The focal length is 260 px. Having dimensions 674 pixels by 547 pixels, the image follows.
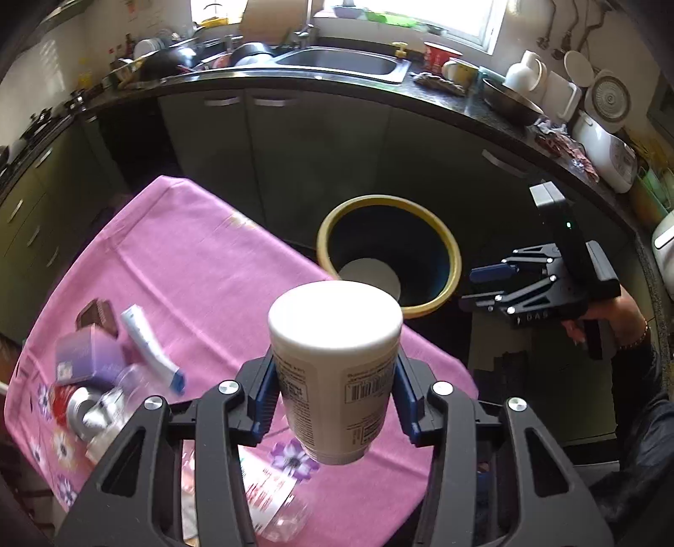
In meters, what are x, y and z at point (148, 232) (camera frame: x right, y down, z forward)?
(-0.287, -0.066, 0.320)

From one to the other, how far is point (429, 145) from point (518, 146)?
0.756ft

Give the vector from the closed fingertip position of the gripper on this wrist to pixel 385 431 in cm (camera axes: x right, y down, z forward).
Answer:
(5.0, 11.8, 8.8)

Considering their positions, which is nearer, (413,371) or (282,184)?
(413,371)

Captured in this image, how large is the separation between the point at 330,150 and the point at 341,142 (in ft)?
0.14

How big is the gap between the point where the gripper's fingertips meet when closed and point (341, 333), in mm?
56

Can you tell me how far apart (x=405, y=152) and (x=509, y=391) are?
1026 mm

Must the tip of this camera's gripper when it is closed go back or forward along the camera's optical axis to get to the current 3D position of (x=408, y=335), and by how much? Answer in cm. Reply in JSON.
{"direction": "forward", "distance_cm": 14.2}

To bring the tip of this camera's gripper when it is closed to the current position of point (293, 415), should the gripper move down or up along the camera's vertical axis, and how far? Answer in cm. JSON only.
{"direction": "down", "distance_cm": 2.1}

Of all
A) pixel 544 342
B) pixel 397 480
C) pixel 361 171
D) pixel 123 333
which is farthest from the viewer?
pixel 544 342

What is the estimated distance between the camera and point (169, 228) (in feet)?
1.07

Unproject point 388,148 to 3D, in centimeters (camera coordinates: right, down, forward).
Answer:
(13.9, -32.7, 60.2)

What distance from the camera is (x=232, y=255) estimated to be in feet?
1.02

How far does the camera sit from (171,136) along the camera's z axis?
0.76 m

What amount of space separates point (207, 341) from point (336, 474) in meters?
0.19

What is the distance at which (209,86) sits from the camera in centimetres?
55.3

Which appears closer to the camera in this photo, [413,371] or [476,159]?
[413,371]

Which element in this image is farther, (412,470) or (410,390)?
(412,470)

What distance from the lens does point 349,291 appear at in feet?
0.33

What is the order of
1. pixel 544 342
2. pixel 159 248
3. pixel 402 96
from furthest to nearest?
1. pixel 544 342
2. pixel 402 96
3. pixel 159 248

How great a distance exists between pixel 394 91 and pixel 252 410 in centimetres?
63.0

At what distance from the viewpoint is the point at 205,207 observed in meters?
0.35

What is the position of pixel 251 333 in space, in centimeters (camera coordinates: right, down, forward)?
(-8.8, 6.2, 26.1)

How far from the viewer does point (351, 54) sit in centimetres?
69.3

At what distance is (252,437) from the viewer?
0.06 meters

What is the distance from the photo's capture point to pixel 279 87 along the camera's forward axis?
52.9 centimetres

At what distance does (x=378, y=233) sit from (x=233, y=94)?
1.919 feet
